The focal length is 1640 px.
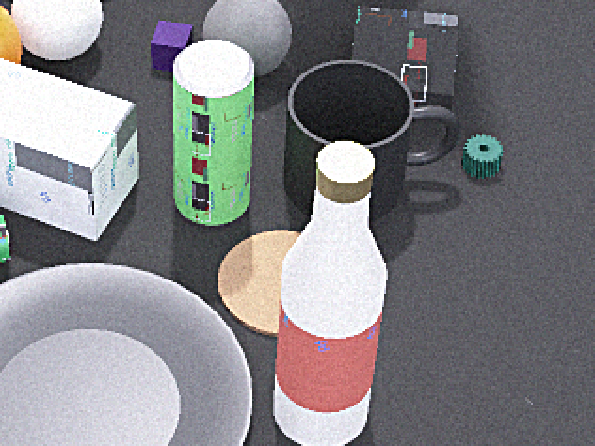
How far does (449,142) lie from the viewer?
45.41 inches

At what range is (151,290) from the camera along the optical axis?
1084mm

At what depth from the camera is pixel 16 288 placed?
1078mm

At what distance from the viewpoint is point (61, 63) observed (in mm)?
1243

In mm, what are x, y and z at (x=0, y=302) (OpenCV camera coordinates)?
(-196, 52, 1071)

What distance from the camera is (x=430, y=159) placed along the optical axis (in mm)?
1164

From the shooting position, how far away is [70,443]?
1.015 metres

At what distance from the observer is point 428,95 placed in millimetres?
1203

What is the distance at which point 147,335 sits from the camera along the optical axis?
1070 millimetres

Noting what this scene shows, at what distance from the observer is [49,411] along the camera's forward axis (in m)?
1.030
